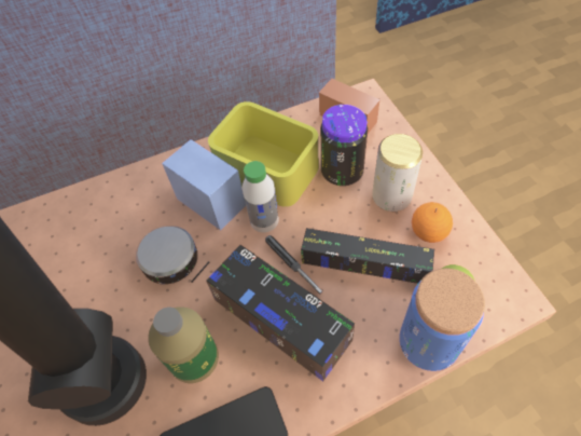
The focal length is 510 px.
A straight line from the can at (166, 255) to the bottle at (260, 198) would be 16.2cm long.
Measured in 3D, the distance from the box at (205, 184) to the jar at (343, 145) is 21.1cm.
The distance between the lens and the box at (205, 184) is 75.1cm.
